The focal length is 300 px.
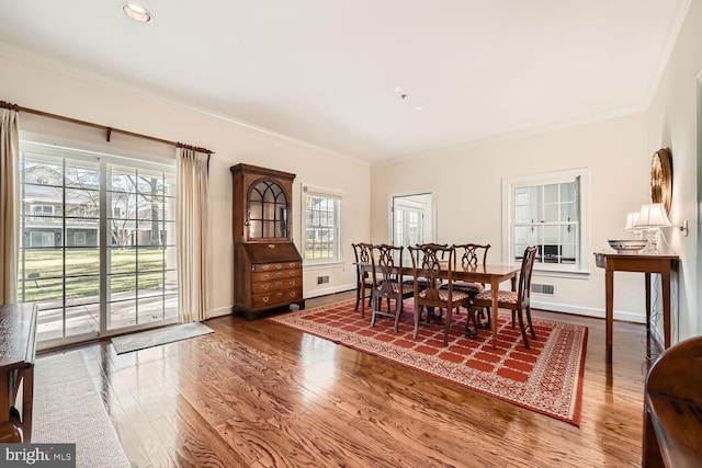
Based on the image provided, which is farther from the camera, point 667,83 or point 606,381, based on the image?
point 667,83

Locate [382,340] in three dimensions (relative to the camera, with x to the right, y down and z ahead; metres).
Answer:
(0.33, 1.12, 3.16)

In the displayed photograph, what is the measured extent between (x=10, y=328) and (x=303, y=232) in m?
4.05

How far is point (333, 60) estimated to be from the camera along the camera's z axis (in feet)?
9.38

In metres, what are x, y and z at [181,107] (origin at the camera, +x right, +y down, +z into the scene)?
(-2.13, -1.58, 3.77)

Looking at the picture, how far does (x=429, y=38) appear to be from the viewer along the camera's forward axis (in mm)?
2520

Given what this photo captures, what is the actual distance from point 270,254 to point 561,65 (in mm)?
3957

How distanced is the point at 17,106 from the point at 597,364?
5.56m

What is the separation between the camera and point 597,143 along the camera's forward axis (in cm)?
409

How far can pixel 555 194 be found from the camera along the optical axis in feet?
14.8

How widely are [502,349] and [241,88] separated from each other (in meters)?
3.90

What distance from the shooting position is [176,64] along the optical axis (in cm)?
291

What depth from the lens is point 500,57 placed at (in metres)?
2.77

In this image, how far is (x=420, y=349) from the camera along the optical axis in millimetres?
2918

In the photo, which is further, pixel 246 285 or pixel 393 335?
pixel 246 285

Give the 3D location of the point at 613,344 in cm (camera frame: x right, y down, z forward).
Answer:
(266, 112, 303)

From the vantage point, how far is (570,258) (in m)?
4.38

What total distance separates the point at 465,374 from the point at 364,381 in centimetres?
81

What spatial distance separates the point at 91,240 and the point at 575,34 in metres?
4.97

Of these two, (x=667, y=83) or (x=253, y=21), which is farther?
(x=667, y=83)

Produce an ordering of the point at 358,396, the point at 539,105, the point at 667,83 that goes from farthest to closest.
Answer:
the point at 539,105, the point at 667,83, the point at 358,396

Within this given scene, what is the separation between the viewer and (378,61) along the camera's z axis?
9.42 ft

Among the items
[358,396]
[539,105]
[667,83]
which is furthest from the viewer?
[539,105]
